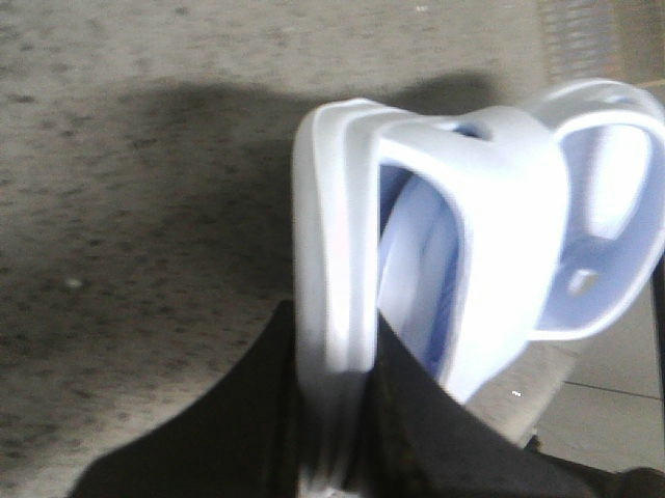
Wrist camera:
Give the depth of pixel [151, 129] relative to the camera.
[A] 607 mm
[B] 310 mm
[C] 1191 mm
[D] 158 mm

[D]

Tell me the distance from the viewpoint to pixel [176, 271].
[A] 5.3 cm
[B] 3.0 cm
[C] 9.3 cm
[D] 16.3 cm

[D]

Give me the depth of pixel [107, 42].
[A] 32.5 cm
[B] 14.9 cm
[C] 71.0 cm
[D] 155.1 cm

[B]

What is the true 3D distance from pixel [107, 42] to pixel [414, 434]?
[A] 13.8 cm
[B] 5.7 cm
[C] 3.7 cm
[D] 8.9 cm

[A]

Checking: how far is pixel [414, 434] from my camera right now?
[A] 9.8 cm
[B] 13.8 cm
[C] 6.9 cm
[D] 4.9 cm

[C]

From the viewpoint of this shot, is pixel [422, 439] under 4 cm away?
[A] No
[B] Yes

[A]

